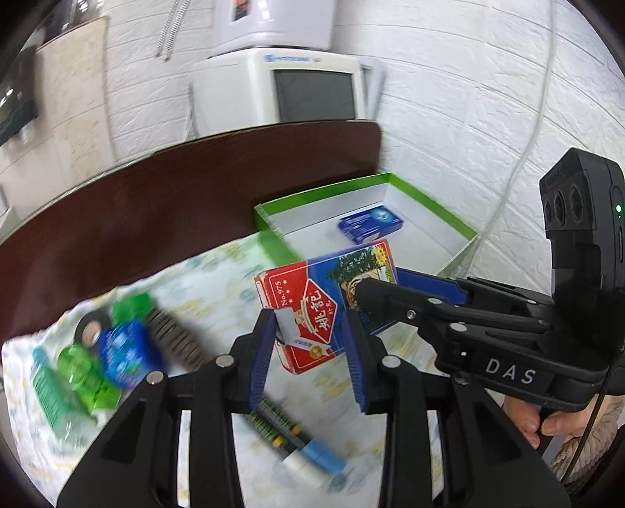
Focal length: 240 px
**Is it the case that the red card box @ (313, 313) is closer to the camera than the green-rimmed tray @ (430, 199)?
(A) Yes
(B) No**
(A)

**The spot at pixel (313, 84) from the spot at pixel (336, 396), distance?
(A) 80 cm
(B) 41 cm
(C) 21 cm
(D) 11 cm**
(B)

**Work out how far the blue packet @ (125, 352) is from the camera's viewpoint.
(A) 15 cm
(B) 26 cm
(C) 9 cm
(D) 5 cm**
(A)

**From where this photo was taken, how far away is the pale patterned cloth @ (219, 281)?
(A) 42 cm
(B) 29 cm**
(B)

